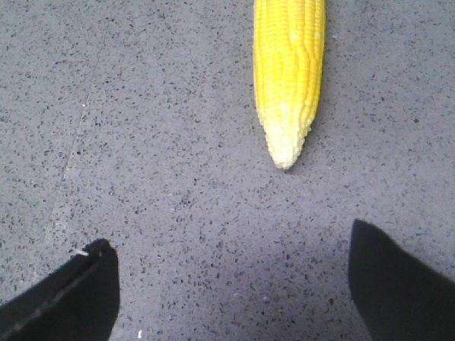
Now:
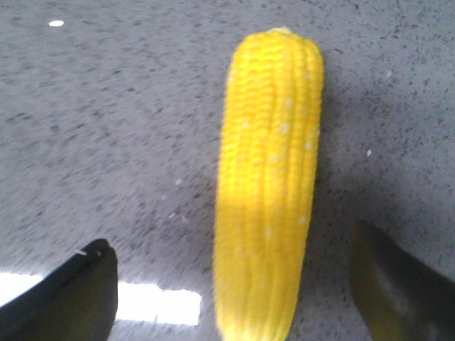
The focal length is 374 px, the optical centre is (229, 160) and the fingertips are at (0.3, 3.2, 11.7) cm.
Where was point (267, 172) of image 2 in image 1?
[289, 2]
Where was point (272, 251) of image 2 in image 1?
[297, 46]
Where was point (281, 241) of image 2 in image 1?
[303, 40]
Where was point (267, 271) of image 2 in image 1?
[294, 58]
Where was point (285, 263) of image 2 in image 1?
[308, 56]
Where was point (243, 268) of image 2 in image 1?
[276, 58]
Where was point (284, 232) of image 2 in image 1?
[305, 36]
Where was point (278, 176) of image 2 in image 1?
[297, 2]
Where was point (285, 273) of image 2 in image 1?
[308, 63]
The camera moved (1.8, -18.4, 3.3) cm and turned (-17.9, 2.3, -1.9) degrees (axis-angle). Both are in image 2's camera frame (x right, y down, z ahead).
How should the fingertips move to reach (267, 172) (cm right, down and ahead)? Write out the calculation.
Match in image 1: (289, 2)
Lens distortion: small
Without the rotation = (289, 2) rotated by (17.9, -2.3, 1.9) degrees = (293, -158)
Parallax in y = -158 − 172 = -330 px
Pixels from centre = -158 − 160 = -318 px
Depth = (focal length × move down − pixels from centre × move ahead) ÷ parallax = (374 × (-18.4) − (-318) × 3.3) ÷ (-330) = (-6881.6 − (-1049.4)) ÷ (-330) = -5832.2 ÷ (-330) = 17.7 cm
Right of the camera = (x − centre x) × depth ÷ focal length = (267 − 229) × 17.7 ÷ 374 = 1.8 cm
Down from the camera = (y − centre y) × depth ÷ focal length = (172 − 160) × 17.7 ÷ 374 = 0.6 cm
From the fingertips = (right, down, depth) − fingertips = (1.8, 0.6, 17.7) − (0.3, 3.2, 11.7) = (1.5, -2.6, 6.0) cm
Is that point where the fingertips would close? no
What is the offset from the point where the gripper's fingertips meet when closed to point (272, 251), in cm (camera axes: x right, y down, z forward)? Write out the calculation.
Match in image 1: (297, 46)
Lens distortion: small
Without the rotation = (297, 46) rotated by (17.9, -2.3, 1.9) degrees = (298, -96)
Parallax in y = -96 − 251 = -347 px
Pixels from centre = -96 − 160 = -256 px
Depth = (focal length × move down − pixels from centre × move ahead) ÷ parallax = (374 × (-18.4) − (-256) × 3.3) ÷ (-347) = (-6881.6 − (-844.8)) ÷ (-347) = -6036.8 ÷ (-347) = 17.4 cm
Right of the camera = (x − centre x) × depth ÷ focal length = (272 − 229) × 17.4 ÷ 374 = 2.0 cm
Down from the camera = (y − centre y) × depth ÷ focal length = (251 − 160) × 17.4 ÷ 374 = 4.2 cm
From the fingertips = (right, down, depth) − fingertips = (2.0, 4.2, 17.4) − (0.3, 3.2, 11.7) = (1.7, 1.0, 5.7) cm
Is that point where the fingertips would close? no
